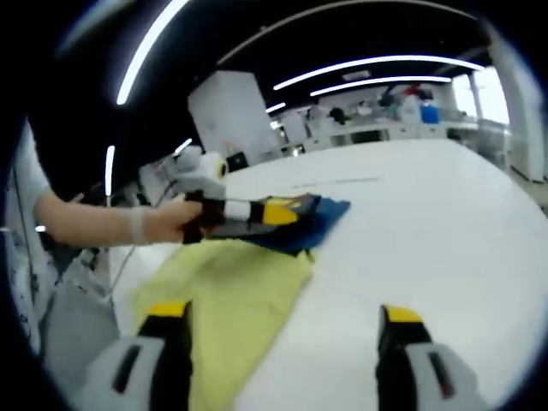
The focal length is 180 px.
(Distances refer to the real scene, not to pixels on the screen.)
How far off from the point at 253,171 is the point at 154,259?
2.798 ft

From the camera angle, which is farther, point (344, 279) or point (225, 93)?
point (225, 93)

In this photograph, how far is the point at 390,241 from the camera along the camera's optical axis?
0.204m

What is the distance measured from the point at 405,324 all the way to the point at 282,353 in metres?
0.111

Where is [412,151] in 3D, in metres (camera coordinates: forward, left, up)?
(0.529, -0.510, 0.272)

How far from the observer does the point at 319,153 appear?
3.112 feet

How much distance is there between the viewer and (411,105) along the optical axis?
146.3cm

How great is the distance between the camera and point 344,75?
4.352m

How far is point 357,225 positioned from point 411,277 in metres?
0.128

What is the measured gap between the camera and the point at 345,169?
53.9 cm

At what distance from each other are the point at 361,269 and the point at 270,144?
2.774 m

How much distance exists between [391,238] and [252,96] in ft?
11.825

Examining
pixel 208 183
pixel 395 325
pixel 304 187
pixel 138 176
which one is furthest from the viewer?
pixel 138 176

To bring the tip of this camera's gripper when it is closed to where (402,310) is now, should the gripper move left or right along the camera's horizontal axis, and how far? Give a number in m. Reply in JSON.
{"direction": "right", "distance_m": 0.062}

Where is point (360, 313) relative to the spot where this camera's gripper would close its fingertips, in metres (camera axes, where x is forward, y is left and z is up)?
(0.011, -0.061, -0.031)

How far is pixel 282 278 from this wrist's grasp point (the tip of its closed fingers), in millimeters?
87

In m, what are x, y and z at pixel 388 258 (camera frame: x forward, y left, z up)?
(0.183, -0.126, -0.045)

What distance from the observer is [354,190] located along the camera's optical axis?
0.378 meters

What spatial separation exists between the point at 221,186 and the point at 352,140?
10.683ft

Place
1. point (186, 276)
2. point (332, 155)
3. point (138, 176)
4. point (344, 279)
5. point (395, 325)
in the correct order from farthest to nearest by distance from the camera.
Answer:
point (138, 176), point (332, 155), point (186, 276), point (344, 279), point (395, 325)

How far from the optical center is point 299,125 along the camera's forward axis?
7.511 ft

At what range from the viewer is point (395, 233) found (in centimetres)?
21.4

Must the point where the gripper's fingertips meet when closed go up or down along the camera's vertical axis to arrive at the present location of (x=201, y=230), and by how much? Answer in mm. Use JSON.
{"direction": "up", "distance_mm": 40}

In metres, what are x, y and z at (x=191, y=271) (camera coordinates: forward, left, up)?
(0.295, 0.169, -0.094)

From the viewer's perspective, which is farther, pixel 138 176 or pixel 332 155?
pixel 138 176

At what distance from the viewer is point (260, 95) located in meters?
2.985

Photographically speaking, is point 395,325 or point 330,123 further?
point 330,123
